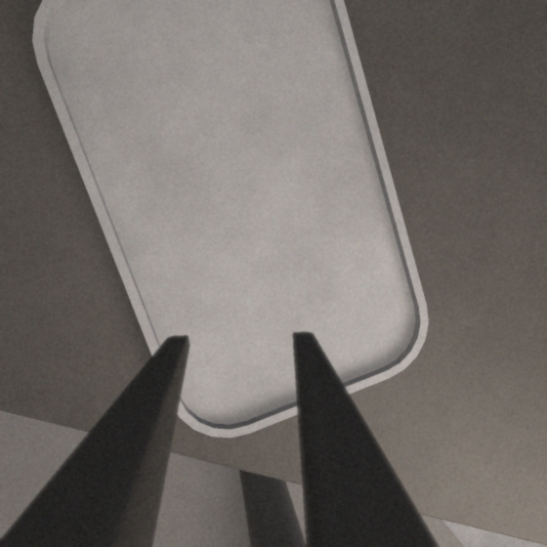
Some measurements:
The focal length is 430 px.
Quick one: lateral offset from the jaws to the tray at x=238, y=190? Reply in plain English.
Close to 1.2 centimeters to the left.

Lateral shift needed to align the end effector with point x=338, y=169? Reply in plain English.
5.4 centimeters to the right, more or less.

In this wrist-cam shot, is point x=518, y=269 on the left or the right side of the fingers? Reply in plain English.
right

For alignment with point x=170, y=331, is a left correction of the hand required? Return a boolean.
true

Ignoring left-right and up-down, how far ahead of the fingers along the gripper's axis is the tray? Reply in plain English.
Around 17.5 centimeters forward.

